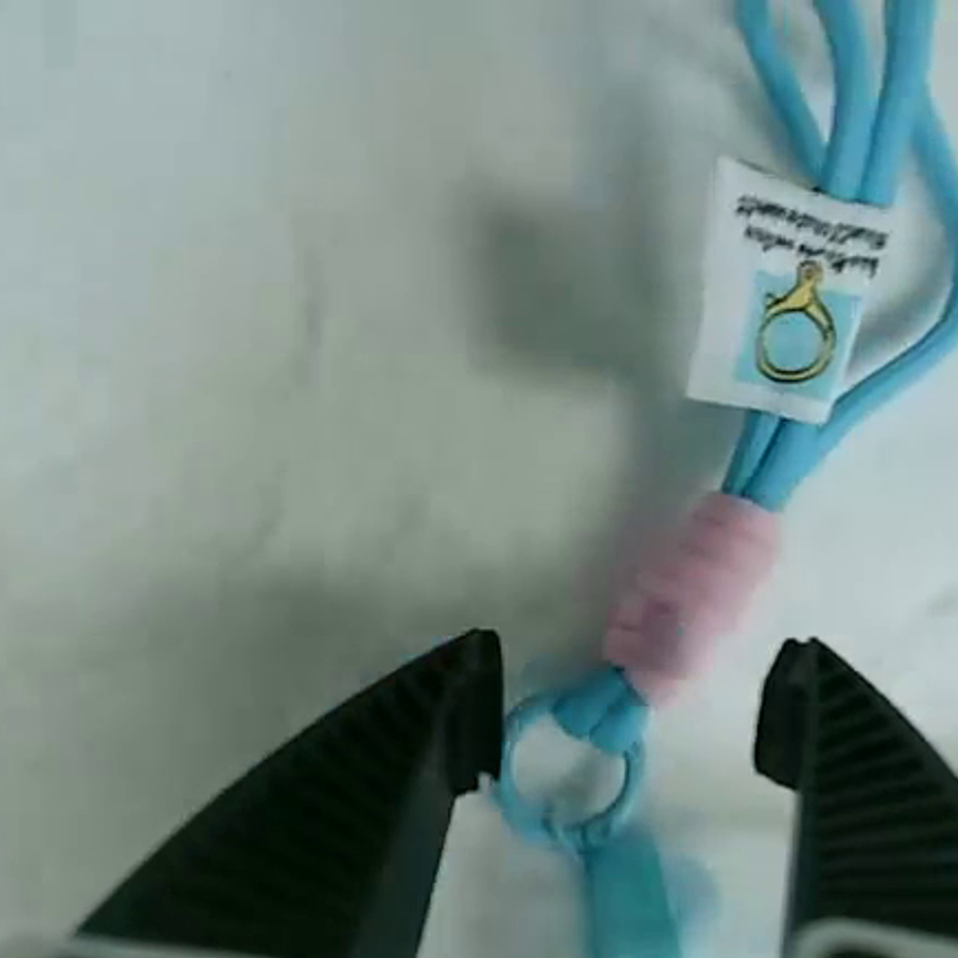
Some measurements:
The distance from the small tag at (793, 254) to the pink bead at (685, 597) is 6 cm.
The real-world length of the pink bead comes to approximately 3 cm.
